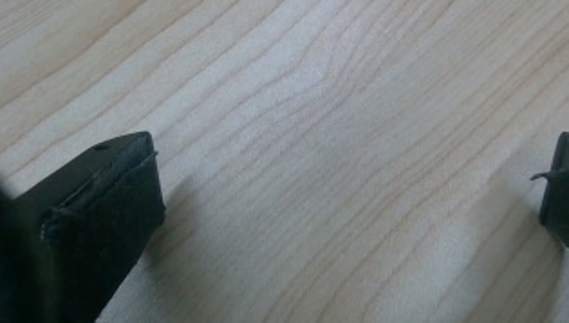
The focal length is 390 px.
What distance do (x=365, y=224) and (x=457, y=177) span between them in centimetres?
2.7

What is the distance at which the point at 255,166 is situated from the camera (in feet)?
0.34

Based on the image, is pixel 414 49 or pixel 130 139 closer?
pixel 130 139

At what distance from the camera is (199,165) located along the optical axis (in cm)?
10.4

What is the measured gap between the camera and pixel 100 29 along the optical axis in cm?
12.4

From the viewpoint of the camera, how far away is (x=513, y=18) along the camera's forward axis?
11.4 centimetres

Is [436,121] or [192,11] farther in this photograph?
[192,11]

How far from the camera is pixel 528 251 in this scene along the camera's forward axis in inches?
3.51

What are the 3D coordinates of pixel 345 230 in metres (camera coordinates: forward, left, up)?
(0.095, -0.015, -0.017)

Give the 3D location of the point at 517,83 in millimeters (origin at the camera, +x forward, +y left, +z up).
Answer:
(106, -67, 22)

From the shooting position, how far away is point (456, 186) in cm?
9.6

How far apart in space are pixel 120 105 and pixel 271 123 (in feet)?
0.14

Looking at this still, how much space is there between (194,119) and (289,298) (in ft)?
0.17

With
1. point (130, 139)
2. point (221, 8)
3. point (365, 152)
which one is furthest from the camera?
point (221, 8)

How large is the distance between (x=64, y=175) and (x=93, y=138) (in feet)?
0.15

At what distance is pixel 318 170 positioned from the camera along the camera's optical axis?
10.1 cm

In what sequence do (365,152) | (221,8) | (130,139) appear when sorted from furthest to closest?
(221,8)
(365,152)
(130,139)

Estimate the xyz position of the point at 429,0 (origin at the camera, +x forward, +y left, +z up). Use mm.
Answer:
(119, -46, 51)

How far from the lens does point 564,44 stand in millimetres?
109

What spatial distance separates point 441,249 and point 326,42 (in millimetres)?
67

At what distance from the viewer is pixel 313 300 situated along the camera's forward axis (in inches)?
3.52

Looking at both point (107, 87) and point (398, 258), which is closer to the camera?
point (398, 258)

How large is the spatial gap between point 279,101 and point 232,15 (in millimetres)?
35
